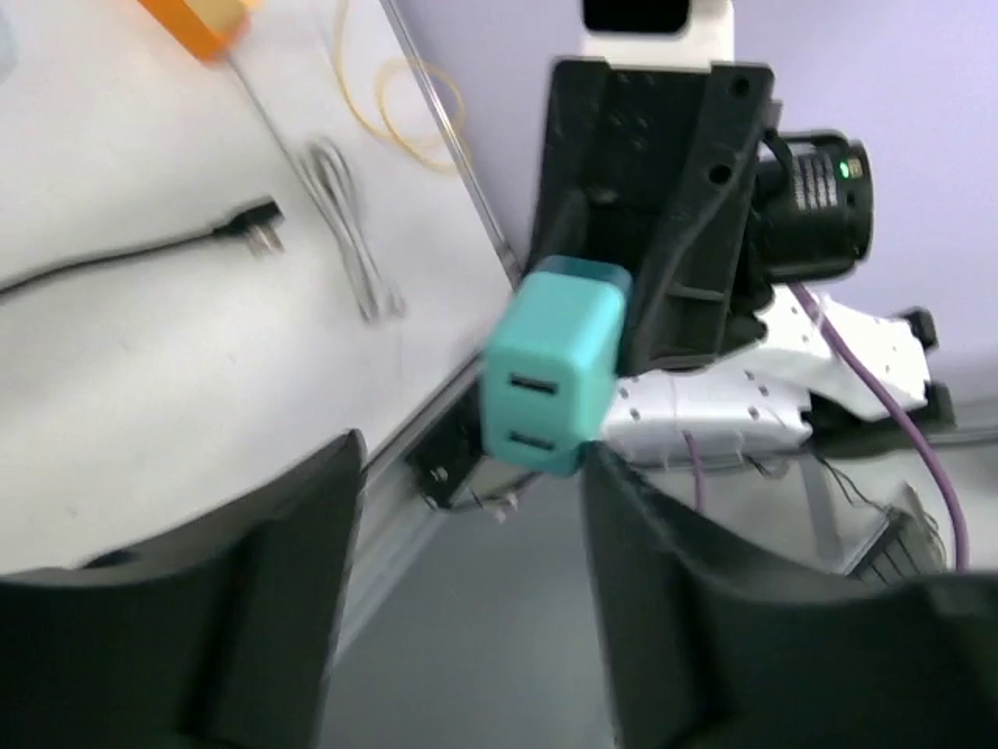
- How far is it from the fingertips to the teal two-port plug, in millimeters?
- About 32 mm straight-line.
